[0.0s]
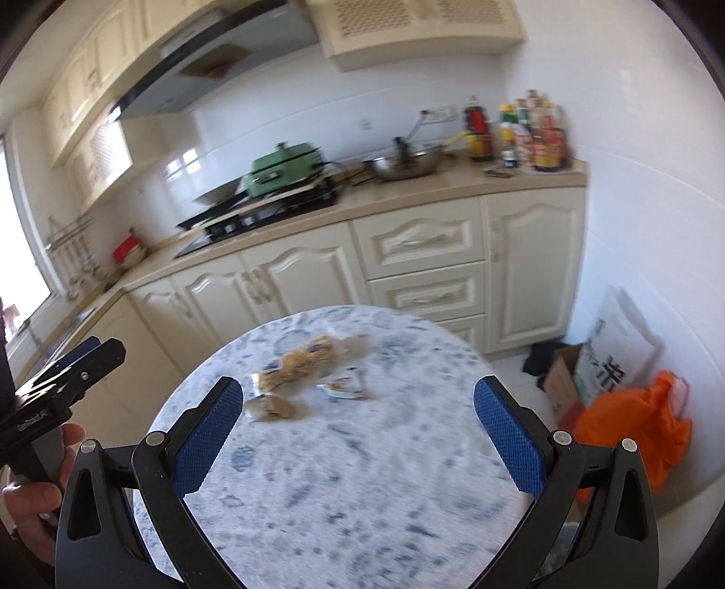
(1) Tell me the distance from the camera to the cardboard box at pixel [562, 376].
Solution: About 29 in
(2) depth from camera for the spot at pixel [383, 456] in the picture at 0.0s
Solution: About 10 in
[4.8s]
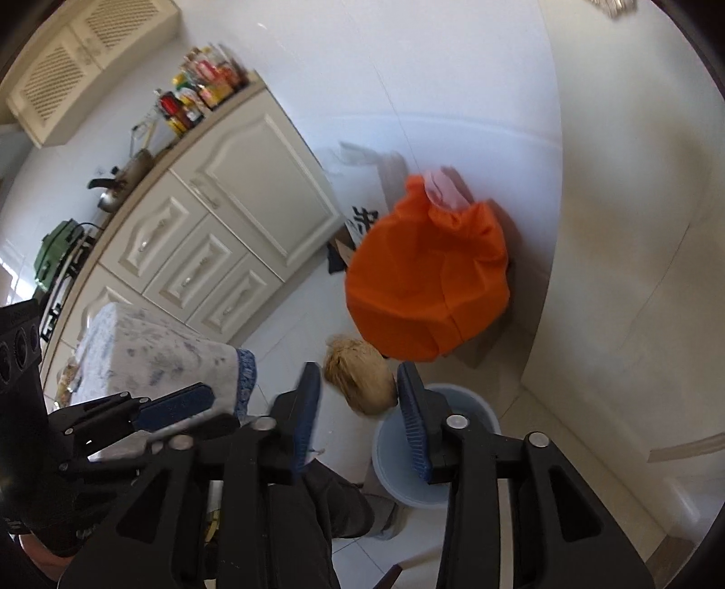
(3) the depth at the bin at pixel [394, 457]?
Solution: About 21 in
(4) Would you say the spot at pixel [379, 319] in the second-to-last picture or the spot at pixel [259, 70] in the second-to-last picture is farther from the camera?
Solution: The spot at pixel [259, 70] in the second-to-last picture
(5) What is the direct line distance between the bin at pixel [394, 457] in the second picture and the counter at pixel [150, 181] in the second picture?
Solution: About 40 in
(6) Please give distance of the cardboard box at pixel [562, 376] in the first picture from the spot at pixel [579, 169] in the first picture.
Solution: About 28 in
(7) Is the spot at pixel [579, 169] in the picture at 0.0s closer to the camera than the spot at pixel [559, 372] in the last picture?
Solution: No
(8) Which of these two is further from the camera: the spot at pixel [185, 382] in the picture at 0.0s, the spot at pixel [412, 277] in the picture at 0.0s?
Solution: The spot at pixel [412, 277] in the picture at 0.0s
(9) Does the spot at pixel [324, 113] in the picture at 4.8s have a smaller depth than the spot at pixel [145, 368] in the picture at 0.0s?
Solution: Yes
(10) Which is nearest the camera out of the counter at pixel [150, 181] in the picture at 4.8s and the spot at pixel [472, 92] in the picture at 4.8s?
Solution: The spot at pixel [472, 92] in the picture at 4.8s
